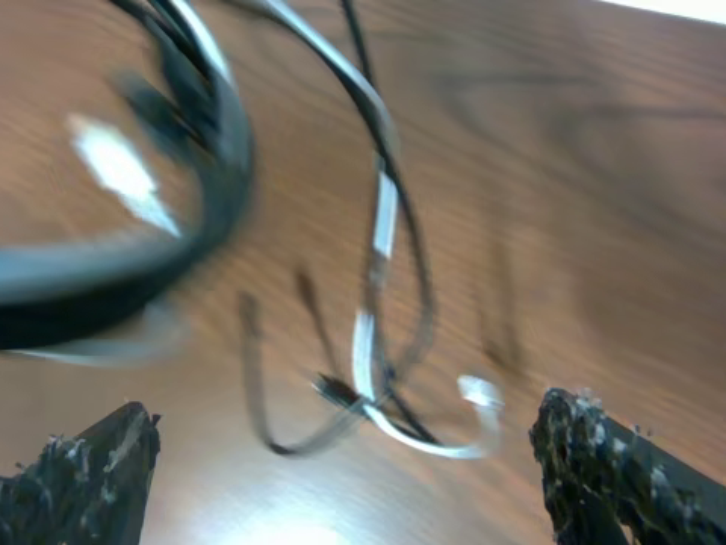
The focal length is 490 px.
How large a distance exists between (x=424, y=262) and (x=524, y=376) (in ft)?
0.308

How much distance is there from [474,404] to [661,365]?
0.105 metres

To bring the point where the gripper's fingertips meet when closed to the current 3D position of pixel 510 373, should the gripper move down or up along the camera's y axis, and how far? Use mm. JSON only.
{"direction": "down", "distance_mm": 26}

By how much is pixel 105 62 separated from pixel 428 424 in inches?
17.85

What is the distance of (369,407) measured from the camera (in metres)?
0.310

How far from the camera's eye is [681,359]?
0.282m

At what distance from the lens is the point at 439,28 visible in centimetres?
38.8

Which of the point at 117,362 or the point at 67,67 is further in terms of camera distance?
the point at 67,67

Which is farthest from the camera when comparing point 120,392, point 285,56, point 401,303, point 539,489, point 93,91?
point 93,91

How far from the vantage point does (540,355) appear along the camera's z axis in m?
0.298

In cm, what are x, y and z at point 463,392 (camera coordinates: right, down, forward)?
(6.0, 7.2, 30.1)

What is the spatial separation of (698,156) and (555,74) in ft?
0.345

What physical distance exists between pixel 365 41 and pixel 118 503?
1.295ft

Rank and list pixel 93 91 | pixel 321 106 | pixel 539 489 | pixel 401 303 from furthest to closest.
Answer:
pixel 93 91
pixel 321 106
pixel 401 303
pixel 539 489

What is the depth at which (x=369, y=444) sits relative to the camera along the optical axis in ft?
0.995

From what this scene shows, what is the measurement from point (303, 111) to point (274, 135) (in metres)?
0.030

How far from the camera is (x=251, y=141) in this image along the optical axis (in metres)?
0.394

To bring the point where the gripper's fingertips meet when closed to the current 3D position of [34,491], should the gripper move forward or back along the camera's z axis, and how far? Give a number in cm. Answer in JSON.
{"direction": "back", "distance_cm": 3.5}

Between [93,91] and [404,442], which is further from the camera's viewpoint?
[93,91]

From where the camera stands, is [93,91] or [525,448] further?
[93,91]

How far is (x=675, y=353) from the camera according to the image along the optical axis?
0.929 ft

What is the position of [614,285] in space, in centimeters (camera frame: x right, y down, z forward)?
(14.9, 0.8, 30.1)

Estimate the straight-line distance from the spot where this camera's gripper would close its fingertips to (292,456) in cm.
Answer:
23.5

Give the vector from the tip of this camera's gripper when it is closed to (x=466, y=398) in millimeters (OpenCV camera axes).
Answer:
(68, 41, 205)

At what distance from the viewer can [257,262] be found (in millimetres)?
360

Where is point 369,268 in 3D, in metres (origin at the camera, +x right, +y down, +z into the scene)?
(0.004, -0.003, 0.339)

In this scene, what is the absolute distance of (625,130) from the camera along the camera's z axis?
329mm
